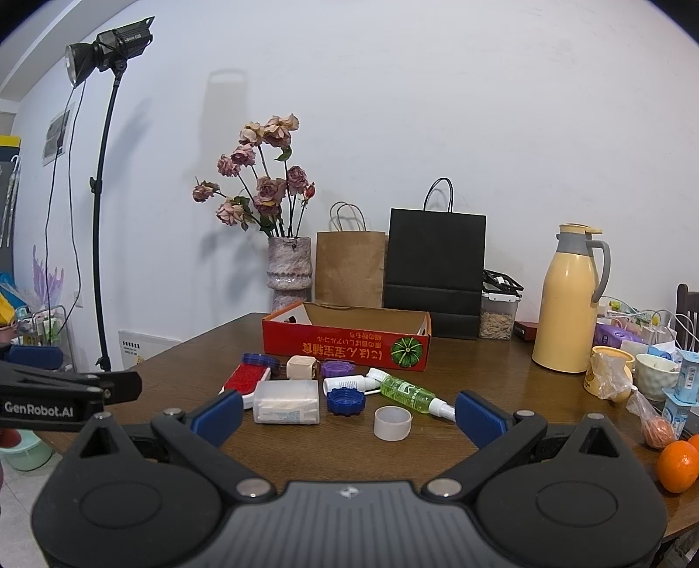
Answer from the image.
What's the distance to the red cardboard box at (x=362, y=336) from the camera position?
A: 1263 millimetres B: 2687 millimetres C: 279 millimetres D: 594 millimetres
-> D
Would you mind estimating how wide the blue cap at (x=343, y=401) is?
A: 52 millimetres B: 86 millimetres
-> A
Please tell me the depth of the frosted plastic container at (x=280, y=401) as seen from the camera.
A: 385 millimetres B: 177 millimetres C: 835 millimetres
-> A
